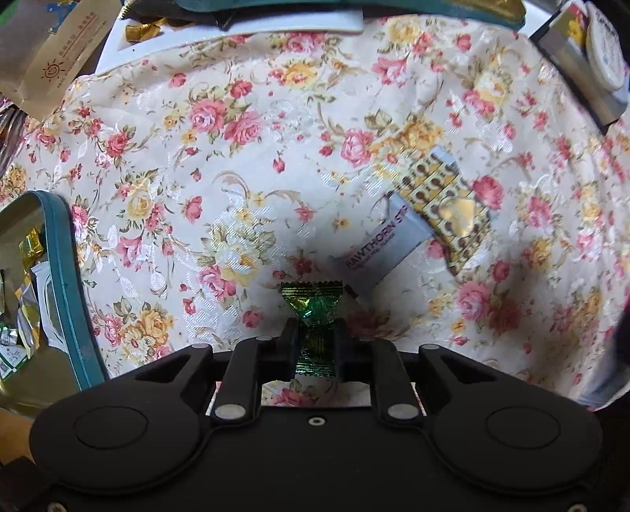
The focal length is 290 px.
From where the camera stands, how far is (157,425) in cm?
4.9

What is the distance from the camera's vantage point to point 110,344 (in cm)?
17.8

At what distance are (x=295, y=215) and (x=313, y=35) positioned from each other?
12.8 cm

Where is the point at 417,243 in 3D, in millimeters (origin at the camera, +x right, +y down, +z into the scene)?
(57, -8, 160)

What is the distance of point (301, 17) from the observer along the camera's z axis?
151 mm

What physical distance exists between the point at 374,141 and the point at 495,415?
0.159 m

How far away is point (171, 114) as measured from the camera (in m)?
0.171

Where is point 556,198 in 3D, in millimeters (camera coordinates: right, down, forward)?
(183, -45, 166)

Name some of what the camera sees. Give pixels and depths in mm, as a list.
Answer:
- white hawthorn strip packet (388, 244): 158 mm
- floral tablecloth (236, 158): 172 mm
- green foil-wrapped candy (313, 305): 139 mm
- gold-and-brown patterned packet (445, 205): 152 mm

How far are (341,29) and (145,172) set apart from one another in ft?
0.542

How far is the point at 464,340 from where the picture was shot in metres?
0.173

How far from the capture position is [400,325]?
0.570ft

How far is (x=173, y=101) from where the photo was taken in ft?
0.560

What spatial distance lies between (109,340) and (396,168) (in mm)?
239

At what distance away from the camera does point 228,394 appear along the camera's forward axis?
0.067m
